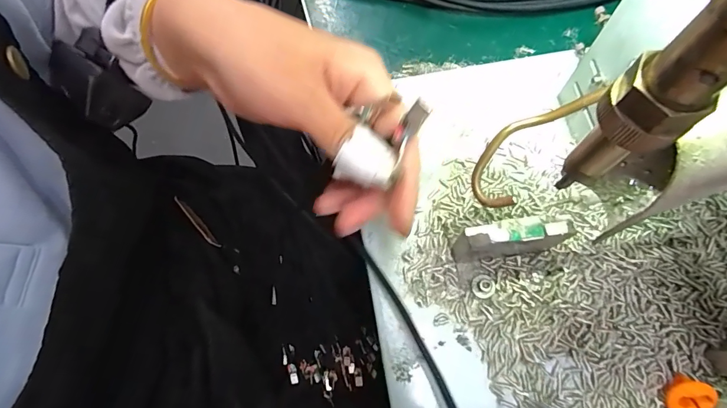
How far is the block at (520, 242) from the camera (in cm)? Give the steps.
Edge pixels: (451, 247), (575, 228)
Actual size ≈ 6.2 cm
Size in the image = √((575 - 451)² + (247 - 228)²) = 125 px
Focal length ≈ 400 px
Distance from the camera = focal length × actual size / size in the image = 400 × 6.2 / 125 = 19.8 cm
